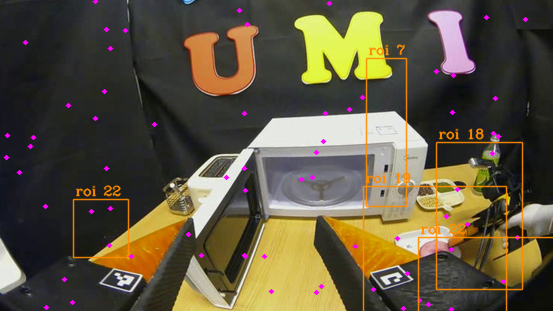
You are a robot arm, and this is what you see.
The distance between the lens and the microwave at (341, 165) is 75.7 cm.
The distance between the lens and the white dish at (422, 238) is 47.6 cm.
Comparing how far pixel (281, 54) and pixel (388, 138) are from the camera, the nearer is pixel (388, 138).
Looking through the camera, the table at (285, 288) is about 42.8 cm away.
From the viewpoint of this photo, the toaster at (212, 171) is 65.0 cm away.
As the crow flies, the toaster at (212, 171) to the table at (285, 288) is 40.1 cm.
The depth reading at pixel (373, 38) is 75.8 cm.
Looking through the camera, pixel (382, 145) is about 49.8 cm away.
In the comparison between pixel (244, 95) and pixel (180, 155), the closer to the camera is pixel (244, 95).
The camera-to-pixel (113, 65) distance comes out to 77.9 cm.
